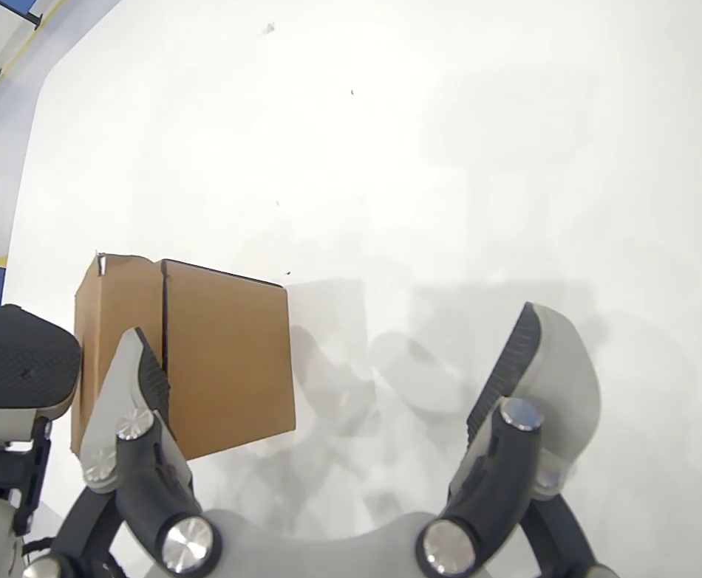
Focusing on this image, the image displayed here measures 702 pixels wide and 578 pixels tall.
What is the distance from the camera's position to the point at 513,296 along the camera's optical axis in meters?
0.153

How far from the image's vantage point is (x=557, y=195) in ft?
0.501

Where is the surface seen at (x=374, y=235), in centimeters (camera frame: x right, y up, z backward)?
(1.3, 2.8, -18.8)

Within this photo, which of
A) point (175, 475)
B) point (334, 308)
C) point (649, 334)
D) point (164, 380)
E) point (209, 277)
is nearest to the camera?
point (175, 475)

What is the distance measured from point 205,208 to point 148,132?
5.31 inches

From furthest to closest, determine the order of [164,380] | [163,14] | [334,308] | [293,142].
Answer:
[163,14] → [293,142] → [334,308] → [164,380]

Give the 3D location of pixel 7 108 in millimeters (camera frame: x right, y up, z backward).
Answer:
(-3478, 1871, -3164)

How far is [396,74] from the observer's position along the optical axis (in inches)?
7.85

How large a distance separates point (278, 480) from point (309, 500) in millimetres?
21

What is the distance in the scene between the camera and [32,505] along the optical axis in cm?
10.9

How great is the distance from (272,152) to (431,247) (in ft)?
0.423

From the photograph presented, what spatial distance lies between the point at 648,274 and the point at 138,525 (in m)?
0.170

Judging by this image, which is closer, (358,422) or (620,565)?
(620,565)

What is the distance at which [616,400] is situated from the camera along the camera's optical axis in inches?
5.17

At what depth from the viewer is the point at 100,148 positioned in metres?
0.367

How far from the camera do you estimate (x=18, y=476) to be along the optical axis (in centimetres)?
10.9

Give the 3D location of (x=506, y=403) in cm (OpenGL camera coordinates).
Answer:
(3.5, -2.5, -8.2)

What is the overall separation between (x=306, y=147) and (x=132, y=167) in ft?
0.692

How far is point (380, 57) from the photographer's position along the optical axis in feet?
0.678

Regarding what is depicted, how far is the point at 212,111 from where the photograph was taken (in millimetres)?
274

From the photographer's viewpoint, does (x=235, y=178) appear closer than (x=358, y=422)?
No

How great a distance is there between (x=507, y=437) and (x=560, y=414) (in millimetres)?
15

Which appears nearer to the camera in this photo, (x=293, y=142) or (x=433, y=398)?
(x=433, y=398)
